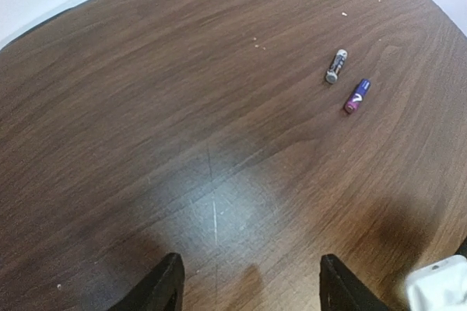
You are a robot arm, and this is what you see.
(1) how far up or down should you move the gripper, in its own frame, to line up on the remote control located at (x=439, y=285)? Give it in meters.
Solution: down by 0.057 m
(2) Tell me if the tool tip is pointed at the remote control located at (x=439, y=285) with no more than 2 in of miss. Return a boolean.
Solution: false
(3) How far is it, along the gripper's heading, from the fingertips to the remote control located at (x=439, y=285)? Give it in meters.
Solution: 0.007 m
